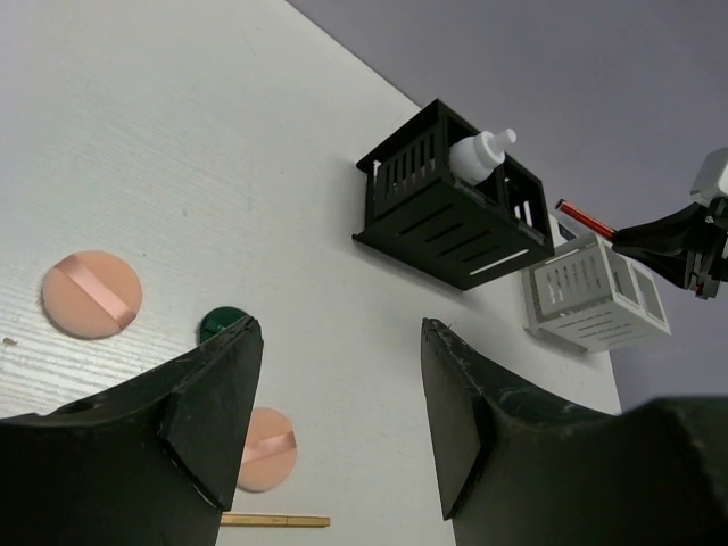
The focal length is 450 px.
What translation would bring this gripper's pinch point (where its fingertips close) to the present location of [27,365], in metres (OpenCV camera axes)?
(-0.193, 0.037, 0.118)

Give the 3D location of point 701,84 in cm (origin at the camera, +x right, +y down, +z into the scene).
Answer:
(48.0, -26.7, 61.3)

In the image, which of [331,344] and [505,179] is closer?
[331,344]

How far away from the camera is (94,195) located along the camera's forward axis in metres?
0.33

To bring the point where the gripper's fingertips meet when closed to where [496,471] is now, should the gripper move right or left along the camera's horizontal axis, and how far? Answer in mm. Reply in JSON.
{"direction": "right", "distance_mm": 27}

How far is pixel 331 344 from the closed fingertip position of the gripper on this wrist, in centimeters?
27.5

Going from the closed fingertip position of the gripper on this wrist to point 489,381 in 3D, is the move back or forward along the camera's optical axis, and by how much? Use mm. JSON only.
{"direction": "back", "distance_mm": 60}

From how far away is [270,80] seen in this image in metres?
0.49

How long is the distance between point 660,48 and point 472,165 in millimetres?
385

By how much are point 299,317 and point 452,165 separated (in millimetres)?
201

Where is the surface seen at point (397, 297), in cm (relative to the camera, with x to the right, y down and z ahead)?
(4.7, 2.3, 50.1)

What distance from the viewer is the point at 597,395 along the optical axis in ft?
2.39

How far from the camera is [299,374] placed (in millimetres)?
386

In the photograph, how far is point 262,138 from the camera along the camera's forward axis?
0.45 meters

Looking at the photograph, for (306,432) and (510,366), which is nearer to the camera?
(306,432)

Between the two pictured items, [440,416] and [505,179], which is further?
[505,179]

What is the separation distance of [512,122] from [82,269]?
62.9 centimetres

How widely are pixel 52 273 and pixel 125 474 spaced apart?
10.88 inches

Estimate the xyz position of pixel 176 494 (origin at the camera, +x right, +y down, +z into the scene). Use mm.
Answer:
(-32, 39, 80)

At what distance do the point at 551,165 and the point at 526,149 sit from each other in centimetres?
6.2

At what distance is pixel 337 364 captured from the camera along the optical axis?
0.41m

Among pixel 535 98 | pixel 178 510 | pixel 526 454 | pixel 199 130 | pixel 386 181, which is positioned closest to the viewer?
pixel 526 454

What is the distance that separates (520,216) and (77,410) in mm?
533

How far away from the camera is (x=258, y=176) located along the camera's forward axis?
43.3cm

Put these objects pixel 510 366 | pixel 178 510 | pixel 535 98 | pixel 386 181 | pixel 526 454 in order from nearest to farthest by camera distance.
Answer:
pixel 526 454, pixel 178 510, pixel 386 181, pixel 510 366, pixel 535 98

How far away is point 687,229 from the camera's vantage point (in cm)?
38.1

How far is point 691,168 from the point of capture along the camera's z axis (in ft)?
2.44
